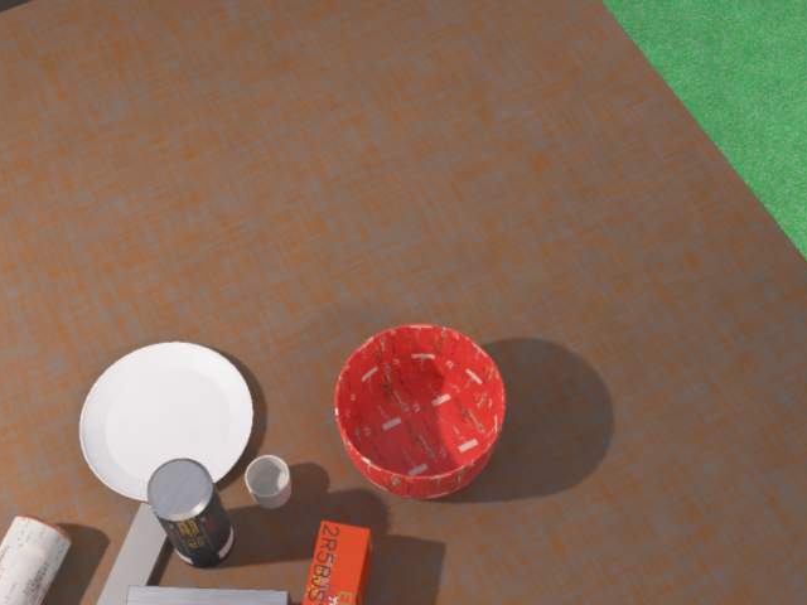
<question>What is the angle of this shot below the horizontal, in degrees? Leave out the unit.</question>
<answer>60</answer>
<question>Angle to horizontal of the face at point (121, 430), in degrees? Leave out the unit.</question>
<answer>0</answer>
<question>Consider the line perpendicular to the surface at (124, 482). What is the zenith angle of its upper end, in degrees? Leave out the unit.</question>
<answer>23</answer>
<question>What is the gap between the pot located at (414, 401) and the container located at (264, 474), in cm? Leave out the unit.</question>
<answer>5.4</answer>
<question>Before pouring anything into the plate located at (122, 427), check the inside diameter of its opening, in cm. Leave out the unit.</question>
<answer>15.9</answer>
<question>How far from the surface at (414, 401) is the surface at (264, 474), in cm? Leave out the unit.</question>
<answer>15.6</answer>
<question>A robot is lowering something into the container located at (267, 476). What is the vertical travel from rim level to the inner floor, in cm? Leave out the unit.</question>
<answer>2.6</answer>
